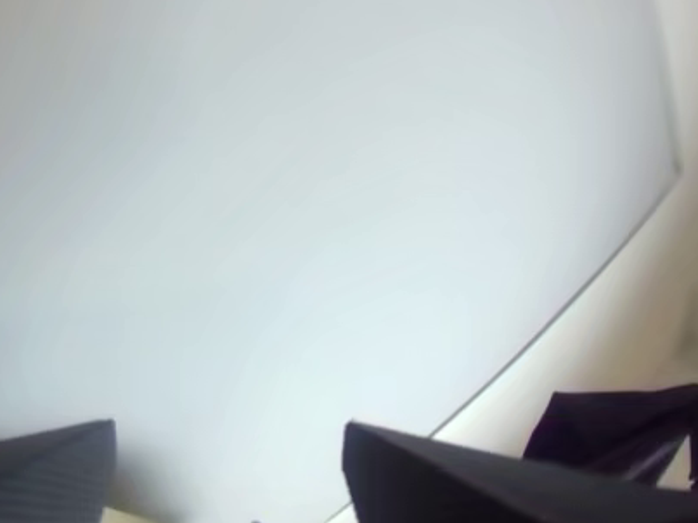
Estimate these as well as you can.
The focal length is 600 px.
**Looking at this photo, what's the depth of the spot at column 343, row 291? Roughly is fine.**
36 inches

**quick q: the spot at column 504, row 303 under 20 inches from the cam? Return a boolean.**
False

**How far away does the spot at column 184, row 435 sit from the point where this was shot? Roughly is fine.**
36 inches

**How far away does the spot at column 326, row 440 sit from the point where this was shot? Roughly is fine.**
44 inches

**What's the distance from my viewpoint to the spot at column 71, row 232? Roughly is fine.**
25 inches

**In this picture, how far from the camera is the spot at column 466, row 154? Roughly is fine.**
35 inches

**If I'm looking through this camera, how far away is the spot at column 572, row 347? Roughly is fine.**
57 inches

**what's the real distance the spot at column 504, row 303 to the spot at column 343, row 291
Roughly is fine.**
16 inches

